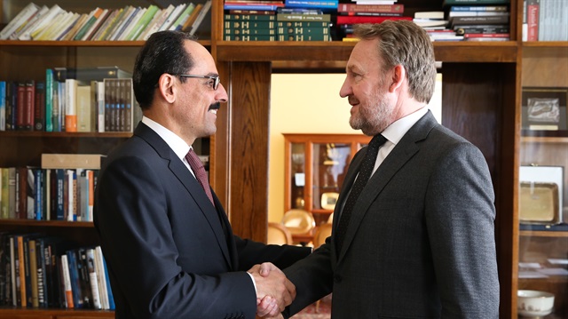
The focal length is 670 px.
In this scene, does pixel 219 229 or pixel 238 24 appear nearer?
pixel 219 229

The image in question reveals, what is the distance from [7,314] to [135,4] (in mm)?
1718

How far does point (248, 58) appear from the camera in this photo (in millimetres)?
3285

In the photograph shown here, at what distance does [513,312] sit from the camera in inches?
127

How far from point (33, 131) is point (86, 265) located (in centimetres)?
76

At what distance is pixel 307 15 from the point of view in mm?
3279

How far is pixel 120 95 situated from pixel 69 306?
43.8 inches

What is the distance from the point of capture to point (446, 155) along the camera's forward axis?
1.79m

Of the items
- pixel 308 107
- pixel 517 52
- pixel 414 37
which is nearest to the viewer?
pixel 414 37

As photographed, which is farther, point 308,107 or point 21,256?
point 308,107

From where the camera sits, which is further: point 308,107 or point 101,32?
point 308,107

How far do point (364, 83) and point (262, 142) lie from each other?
1.50 meters

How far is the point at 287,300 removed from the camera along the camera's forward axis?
229 centimetres

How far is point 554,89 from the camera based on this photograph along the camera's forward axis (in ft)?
10.9

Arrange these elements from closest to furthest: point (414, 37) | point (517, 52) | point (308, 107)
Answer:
point (414, 37), point (517, 52), point (308, 107)

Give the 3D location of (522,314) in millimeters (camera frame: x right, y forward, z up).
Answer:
(1170, 3273, -758)

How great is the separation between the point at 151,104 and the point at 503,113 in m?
2.02

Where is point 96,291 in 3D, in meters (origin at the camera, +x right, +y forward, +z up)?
(-0.96, 3.43, -0.68)

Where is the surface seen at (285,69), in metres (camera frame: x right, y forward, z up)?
(0.01, 3.64, 0.49)

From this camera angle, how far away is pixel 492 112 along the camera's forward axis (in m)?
3.46

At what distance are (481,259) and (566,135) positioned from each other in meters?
1.88

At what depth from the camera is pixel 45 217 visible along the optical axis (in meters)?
3.49
